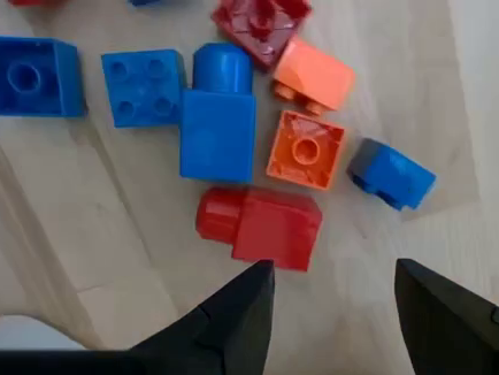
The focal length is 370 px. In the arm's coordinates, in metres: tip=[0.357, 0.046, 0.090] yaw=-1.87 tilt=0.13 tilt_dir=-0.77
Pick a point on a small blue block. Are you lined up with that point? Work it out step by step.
Small blue block: at (145, 74)
Spot straight below the gripper: (313, 211)
Error right in the picture: about -0.075 m
Error up in the picture: about 0.063 m
Picture right, in the arm's axes = (cos(yaw), sin(yaw)) = (cos(-1.87), sin(-1.87)) = (-0.295, -0.956)
Picture up, in the arm's axes = (-sin(yaw), cos(yaw)) = (0.956, -0.295)
Move = error right * picture right + error up * picture up = -0.075 * (-0.295, -0.956) + 0.063 * (0.956, -0.295) = (0.082, 0.053) m
Target = tip + move = (0.357, 0.046) + (0.082, 0.053) = (0.439, 0.099) m
Distance to move = sqrt(0.082^2 + 0.053^2) = 0.098 m
Lined up (within 0.02 m)? 0.098 >= 0.02, so no
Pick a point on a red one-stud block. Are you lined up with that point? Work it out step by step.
Red one-stud block: at (263, 220)
Spot straight below the gripper: (313, 211)
Error right in the picture: about -0.024 m
Error up in the picture: about -0.003 m
Picture right, in the arm's axes = (cos(yaw), sin(yaw)) = (cos(-1.87), sin(-1.87)) = (-0.295, -0.956)
Picture up, in the arm's axes = (-sin(yaw), cos(yaw)) = (0.956, -0.295)
Move = error right * picture right + error up * picture up = -0.024 * (-0.295, -0.956) + (-0.003) * (0.956, -0.295) = (0.004, 0.024) m
Target = tip + move = (0.357, 0.046) + (0.004, 0.024) = (0.361, 0.070) m
Distance to move = sqrt(0.004^2 + 0.024^2) = 0.024 m
Lined up (within 0.02 m)? 0.024 >= 0.02, so no
